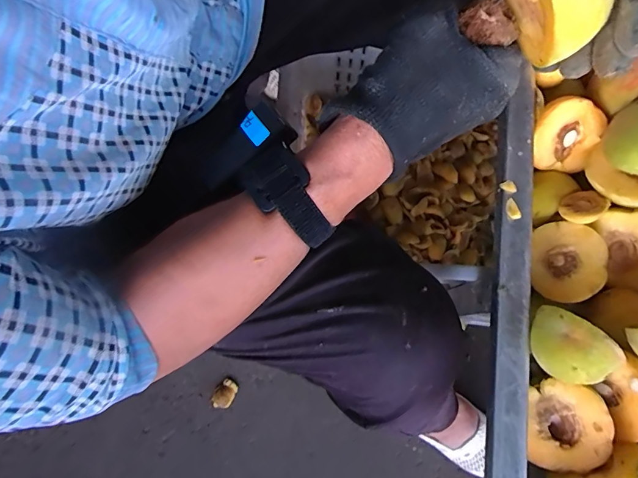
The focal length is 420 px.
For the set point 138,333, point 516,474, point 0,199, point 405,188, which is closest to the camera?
point 0,199

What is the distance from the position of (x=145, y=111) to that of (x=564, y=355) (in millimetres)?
310

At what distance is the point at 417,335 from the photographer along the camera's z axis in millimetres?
287

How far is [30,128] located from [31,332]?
9.5 centimetres

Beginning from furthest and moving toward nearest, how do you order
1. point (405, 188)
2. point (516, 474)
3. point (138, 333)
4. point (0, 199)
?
point (405, 188), point (516, 474), point (138, 333), point (0, 199)

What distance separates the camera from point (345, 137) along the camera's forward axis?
0.25 m

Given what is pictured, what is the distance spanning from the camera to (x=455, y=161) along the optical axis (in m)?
0.73

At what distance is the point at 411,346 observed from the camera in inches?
11.23

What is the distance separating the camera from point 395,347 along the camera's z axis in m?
0.28

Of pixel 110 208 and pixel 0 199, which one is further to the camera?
pixel 110 208

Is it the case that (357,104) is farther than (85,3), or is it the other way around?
(357,104)

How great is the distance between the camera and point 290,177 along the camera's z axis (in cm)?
24.9

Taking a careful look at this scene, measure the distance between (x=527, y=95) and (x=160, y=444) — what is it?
71.3cm

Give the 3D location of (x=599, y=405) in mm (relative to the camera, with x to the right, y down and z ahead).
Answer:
(186, 111, 274)

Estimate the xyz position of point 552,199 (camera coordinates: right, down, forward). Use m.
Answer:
(0.184, -0.031, 0.326)

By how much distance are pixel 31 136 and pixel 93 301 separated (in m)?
0.09

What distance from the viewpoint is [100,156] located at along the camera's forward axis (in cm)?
23.7

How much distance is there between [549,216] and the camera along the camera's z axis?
324 millimetres

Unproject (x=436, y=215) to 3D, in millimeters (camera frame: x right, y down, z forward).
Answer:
(189, -38, 671)

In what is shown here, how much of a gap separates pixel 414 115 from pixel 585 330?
0.552 feet

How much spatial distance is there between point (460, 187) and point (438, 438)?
402 millimetres

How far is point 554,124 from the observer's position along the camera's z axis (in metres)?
0.31
